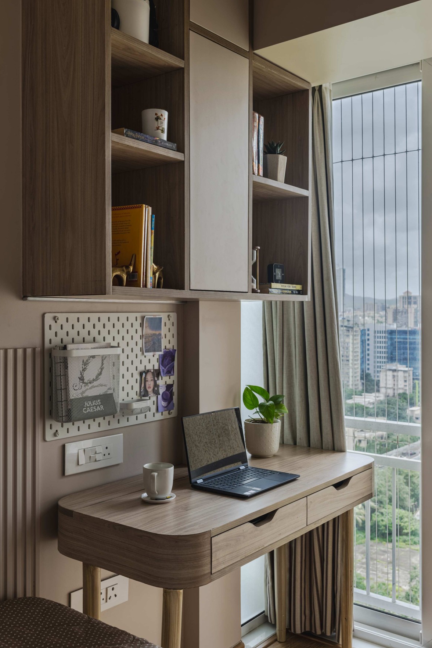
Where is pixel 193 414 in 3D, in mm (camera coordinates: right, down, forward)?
(-86, 344, 2154)

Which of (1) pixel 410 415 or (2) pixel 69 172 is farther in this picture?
(1) pixel 410 415

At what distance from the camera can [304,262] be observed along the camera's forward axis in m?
2.20

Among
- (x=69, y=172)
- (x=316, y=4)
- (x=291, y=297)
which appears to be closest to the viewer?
(x=69, y=172)

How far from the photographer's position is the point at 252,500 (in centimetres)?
164

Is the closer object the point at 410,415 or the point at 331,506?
the point at 331,506

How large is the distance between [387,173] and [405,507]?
1392mm

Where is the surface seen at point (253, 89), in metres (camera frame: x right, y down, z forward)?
(0.15, -0.91, 2.20)

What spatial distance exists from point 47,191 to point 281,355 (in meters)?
1.34

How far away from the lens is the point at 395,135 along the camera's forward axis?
2.35m

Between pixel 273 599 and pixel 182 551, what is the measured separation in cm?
137

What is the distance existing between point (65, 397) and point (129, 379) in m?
0.33

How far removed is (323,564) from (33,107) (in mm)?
2064

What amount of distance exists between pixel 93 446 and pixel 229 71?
4.20 ft

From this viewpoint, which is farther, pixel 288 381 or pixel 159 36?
pixel 288 381

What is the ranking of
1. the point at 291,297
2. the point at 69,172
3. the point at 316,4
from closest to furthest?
the point at 69,172 → the point at 316,4 → the point at 291,297

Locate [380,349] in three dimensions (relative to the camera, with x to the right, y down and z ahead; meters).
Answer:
(0.70, 0.11, 2.39)

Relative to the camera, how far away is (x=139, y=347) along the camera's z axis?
1961mm

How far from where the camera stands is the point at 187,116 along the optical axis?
1.66m

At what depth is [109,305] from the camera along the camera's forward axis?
186cm

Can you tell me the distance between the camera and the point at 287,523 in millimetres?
1688

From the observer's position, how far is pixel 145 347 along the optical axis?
6.51 feet

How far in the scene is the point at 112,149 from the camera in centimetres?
150
